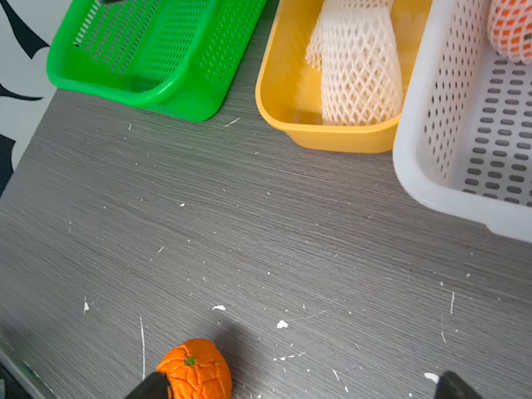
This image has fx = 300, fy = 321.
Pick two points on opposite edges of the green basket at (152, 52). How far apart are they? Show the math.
Actual span ≈ 26.7 cm
Edge pixels: (47, 73), (249, 39)
Apparent span = √((249 − 47)² + (73 − 39)²) = 205 px
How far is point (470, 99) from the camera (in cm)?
27.9
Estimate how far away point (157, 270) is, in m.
0.373
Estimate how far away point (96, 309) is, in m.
0.394
